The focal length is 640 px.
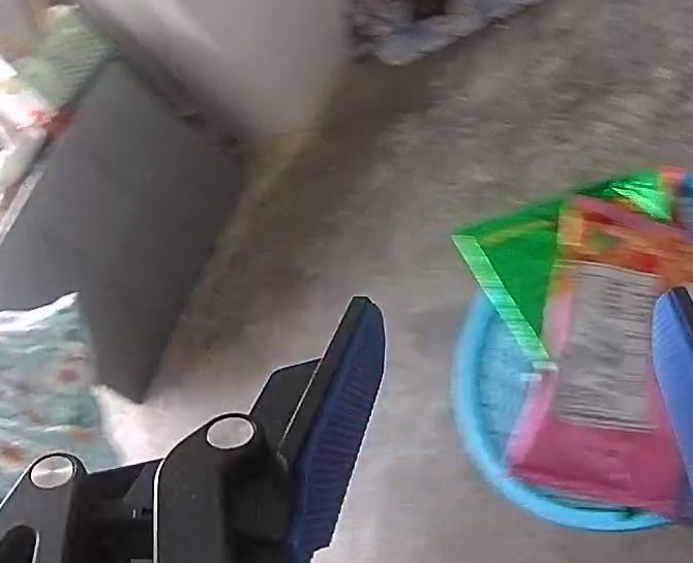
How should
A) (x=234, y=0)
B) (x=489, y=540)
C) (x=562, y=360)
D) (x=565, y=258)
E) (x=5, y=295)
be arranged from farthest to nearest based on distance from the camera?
(x=234, y=0)
(x=5, y=295)
(x=489, y=540)
(x=565, y=258)
(x=562, y=360)

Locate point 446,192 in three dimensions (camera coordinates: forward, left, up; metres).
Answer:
(0.934, -0.148, 0.132)

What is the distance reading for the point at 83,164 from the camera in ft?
3.81

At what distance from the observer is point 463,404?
0.44 m

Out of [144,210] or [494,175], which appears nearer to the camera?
[494,175]

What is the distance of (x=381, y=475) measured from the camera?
29.73 inches

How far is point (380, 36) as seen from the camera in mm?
1101

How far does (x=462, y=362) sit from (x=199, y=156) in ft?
3.33

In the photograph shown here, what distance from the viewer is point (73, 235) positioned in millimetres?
1156

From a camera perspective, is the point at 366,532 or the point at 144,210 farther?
the point at 144,210

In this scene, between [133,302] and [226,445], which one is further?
[133,302]

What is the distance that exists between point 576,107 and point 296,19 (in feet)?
2.42

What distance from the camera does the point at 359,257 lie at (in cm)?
99.8

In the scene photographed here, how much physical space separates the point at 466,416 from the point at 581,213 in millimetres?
161

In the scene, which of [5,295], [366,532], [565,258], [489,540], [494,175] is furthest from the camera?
[5,295]

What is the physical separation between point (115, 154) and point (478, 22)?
2.494 ft

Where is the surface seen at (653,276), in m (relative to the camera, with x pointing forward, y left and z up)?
(0.355, -0.184, -0.001)

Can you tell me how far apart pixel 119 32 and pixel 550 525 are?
127.2cm

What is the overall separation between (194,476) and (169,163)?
1.28 m

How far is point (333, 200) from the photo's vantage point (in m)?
1.13

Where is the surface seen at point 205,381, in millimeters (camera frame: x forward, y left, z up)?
(1131, 260, -185)

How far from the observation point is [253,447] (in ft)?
0.29

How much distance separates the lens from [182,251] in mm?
1316
